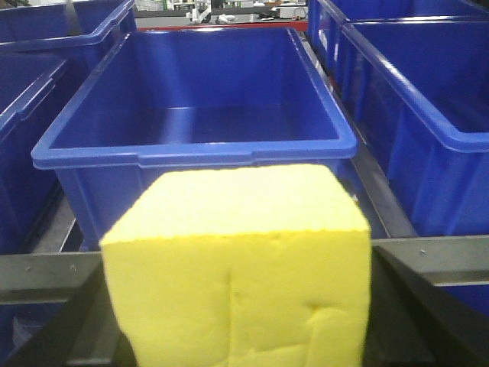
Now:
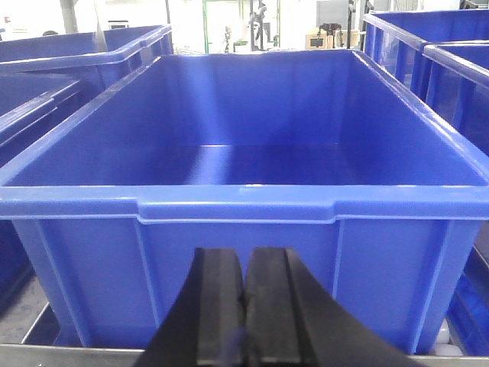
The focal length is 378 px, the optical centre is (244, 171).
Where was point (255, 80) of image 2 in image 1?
[210, 53]
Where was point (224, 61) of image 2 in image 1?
[183, 38]
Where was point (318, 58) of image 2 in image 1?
[261, 35]
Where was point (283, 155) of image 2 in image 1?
[235, 115]
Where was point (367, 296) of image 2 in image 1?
hidden
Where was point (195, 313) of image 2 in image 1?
on the gripper
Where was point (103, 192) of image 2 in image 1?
[116, 150]
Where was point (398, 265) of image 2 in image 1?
hidden
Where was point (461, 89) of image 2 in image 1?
[363, 63]
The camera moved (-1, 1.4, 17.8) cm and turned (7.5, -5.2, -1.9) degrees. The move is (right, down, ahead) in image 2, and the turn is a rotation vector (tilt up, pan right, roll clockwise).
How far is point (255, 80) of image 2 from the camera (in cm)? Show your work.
In image 1: (210, 53)
Lens distortion: small
Corrected for the turn = (210, 53) rotated by (-7.5, 5.2, 1.9) degrees = (248, 105)
Shift in y = 105 - 80 = 25 px
Pixels from centre = 105 - 171 = -66 px
Depth = (focal length * move down - pixels from centre * move ahead) / shift = (378 * 1.4 - (-66) * 17.8) / 25 = (529.2 - (-1174.8)) / 25 = 1704 / 25 = 68.2 cm
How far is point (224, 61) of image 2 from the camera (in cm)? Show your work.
In image 1: (183, 38)
Lens distortion: small
Corrected for the turn = (183, 38) rotated by (-7.5, 5.2, 1.9) degrees = (223, 91)
Shift in y = 91 - 61 = 30 px
Pixels from centre = 91 - 171 = -80 px
Depth = (focal length * move down - pixels from centre * move ahead) / shift = (378 * 1.4 - (-80) * 17.8) / 30 = (529.2 - (-1424)) / 30 = 1953.2 / 30 = 65.1 cm
